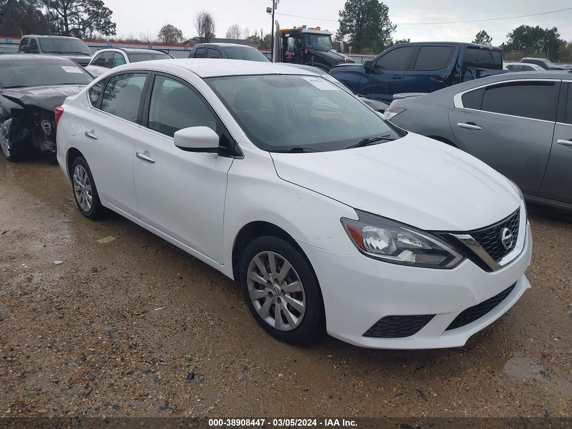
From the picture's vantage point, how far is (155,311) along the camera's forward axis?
3152mm

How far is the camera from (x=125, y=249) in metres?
4.14

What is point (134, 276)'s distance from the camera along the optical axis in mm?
3656

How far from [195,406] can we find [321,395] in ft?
2.23

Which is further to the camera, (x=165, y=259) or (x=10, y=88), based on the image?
(x=10, y=88)

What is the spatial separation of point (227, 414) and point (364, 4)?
74223 millimetres

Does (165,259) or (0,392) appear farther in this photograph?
(165,259)

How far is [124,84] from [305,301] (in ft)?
9.10

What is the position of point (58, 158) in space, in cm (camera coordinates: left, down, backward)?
(258, -64, -493)

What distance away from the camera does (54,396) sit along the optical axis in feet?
7.69

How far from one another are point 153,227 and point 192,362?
1405 mm

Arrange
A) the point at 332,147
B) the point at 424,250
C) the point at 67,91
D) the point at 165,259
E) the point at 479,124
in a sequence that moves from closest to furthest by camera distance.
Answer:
the point at 424,250 < the point at 332,147 < the point at 165,259 < the point at 479,124 < the point at 67,91

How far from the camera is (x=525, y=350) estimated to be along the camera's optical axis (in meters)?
2.77

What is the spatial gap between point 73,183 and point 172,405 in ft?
10.7

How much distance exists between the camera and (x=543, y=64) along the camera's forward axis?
72.5ft

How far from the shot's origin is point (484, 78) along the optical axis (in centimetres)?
523

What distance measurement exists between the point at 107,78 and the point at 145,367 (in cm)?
295

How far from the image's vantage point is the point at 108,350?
2.72 metres

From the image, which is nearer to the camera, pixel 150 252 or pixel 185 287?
pixel 185 287

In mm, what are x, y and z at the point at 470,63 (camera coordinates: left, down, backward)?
(-3766, -3073, -8867)

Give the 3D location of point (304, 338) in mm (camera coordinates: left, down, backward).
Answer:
(-114, 753, -2635)

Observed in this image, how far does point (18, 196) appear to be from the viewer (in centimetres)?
558

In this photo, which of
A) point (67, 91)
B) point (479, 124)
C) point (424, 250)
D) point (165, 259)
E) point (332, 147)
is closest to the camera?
point (424, 250)
